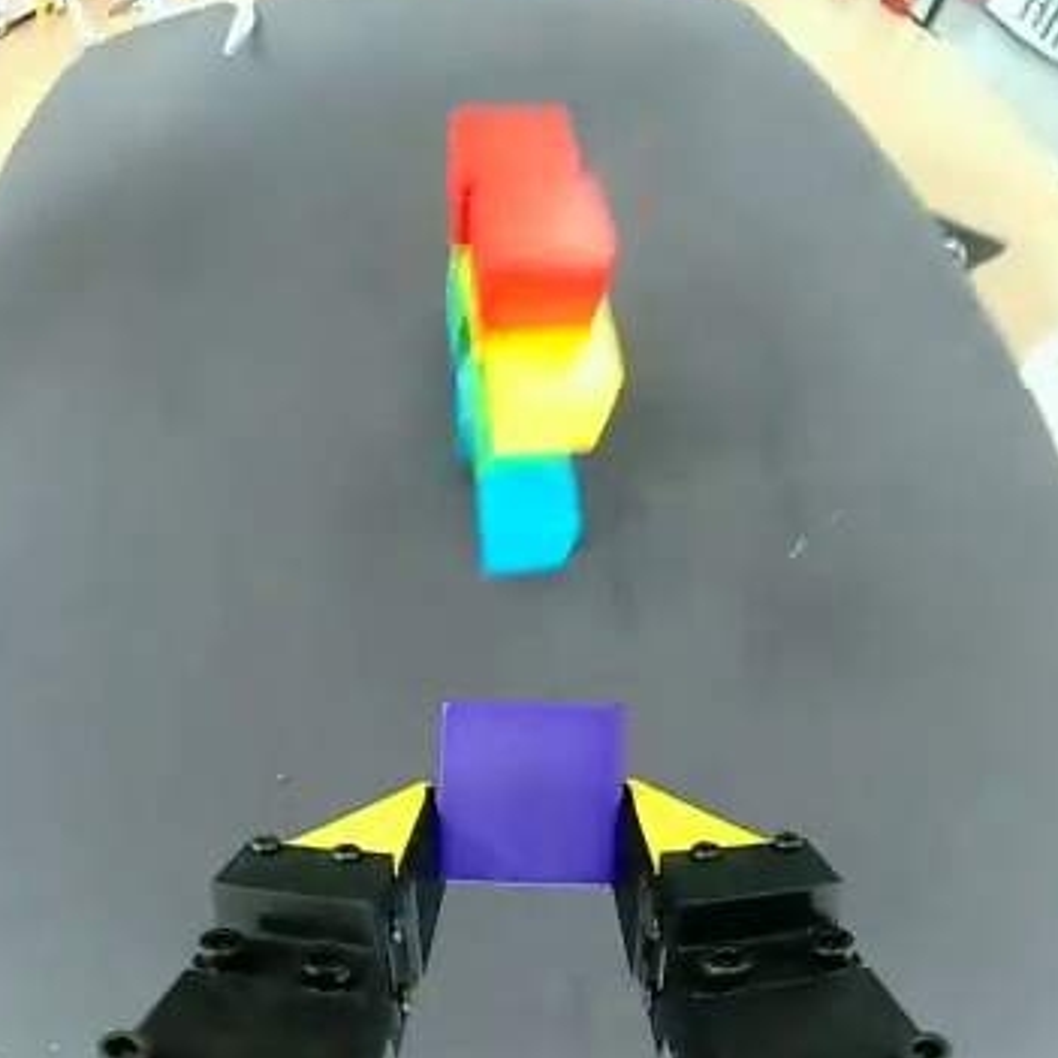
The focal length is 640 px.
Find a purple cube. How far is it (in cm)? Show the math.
Position in the image: (525, 770)
Opposite edges: (438, 791), (619, 796)
Apparent size = √((619 − 438)² + (796 − 791)²) = 181 px
Real size ≈ 3.4 cm
Depth = focal length × real size ÷ apparent size = 640 × 3.4 ÷ 181 = 12.0 cm
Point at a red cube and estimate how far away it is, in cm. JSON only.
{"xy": [492, 137], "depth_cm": 14.2}
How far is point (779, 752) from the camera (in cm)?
22.3
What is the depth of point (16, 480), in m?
0.217
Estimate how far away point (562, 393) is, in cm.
15.6
